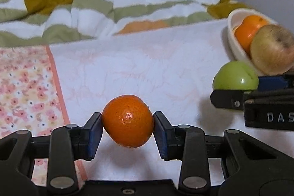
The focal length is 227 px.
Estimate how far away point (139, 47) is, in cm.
31.8
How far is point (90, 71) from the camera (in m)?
0.27
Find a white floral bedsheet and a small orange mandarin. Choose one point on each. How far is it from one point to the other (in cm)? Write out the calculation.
White floral bedsheet: at (143, 61), depth ≈ 30.0 cm
Small orange mandarin: at (127, 120), depth ≈ 13.4 cm
Offset in the image plane ≈ 4.5 cm
Depth offset = 30.0 - 13.4 = 16.6 cm
Straight-line distance = sqrt(offset in the image plane^2 + depth offset^2) = sqrt(4.5^2 + 16.6^2) = 17.2 cm
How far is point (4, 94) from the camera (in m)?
0.23
